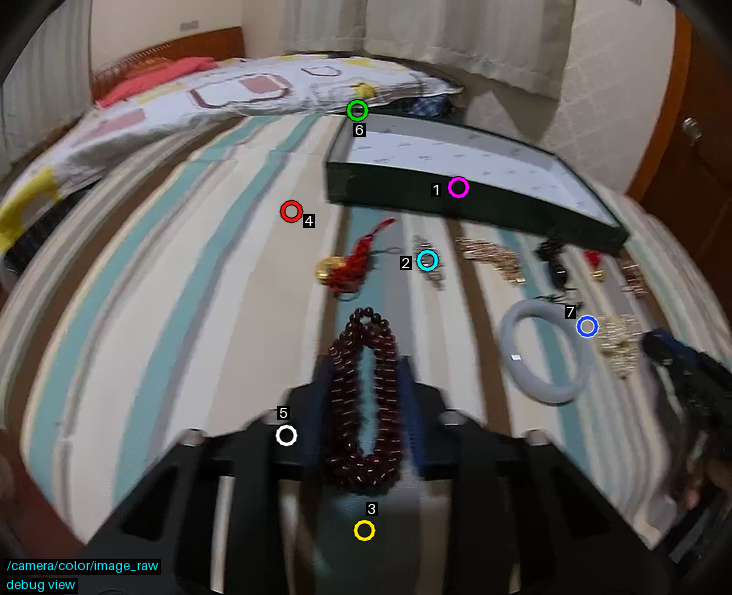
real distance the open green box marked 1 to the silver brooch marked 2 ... 0.071 m
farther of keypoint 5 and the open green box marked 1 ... The open green box marked 1
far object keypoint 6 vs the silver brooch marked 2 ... Keypoint 6
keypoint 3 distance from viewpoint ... 0.083 m
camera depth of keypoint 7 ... 0.161 m
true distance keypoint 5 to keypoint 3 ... 0.059 m
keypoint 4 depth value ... 0.209 m
